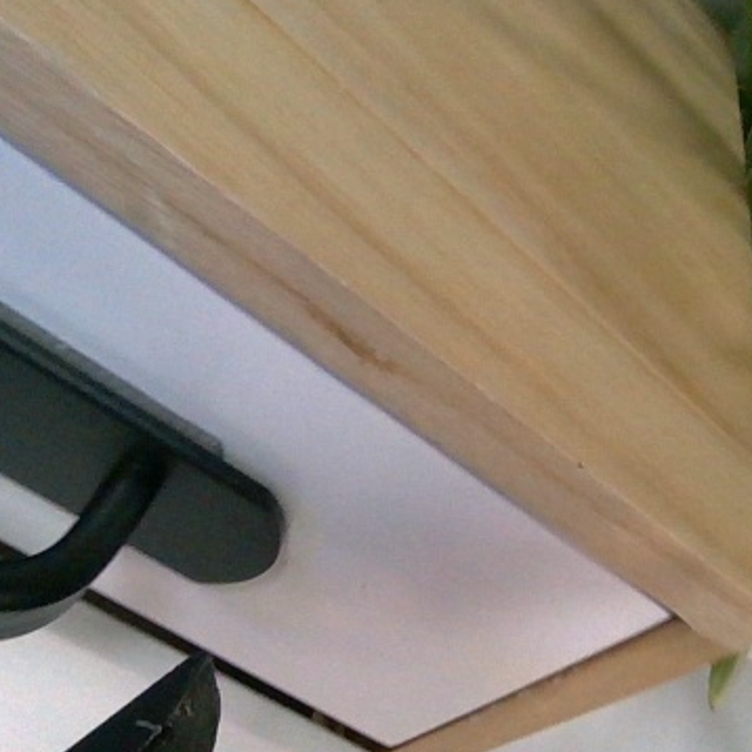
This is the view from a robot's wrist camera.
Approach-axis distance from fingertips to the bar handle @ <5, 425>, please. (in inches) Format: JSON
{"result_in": 1}
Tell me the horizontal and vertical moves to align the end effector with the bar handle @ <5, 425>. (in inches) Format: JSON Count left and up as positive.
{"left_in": 3, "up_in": 1}
